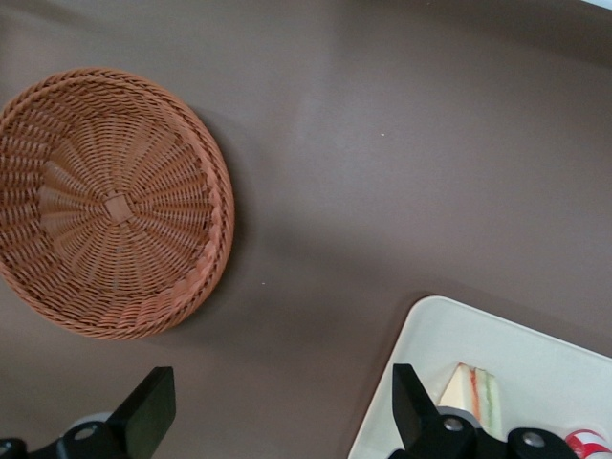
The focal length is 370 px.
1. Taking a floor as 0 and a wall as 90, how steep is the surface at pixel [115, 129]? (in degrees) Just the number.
3
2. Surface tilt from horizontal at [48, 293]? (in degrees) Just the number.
60
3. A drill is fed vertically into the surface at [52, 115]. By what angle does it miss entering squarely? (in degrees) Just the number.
59
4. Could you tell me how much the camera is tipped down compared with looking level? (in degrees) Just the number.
81
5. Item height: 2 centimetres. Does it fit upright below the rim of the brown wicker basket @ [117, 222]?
Yes.
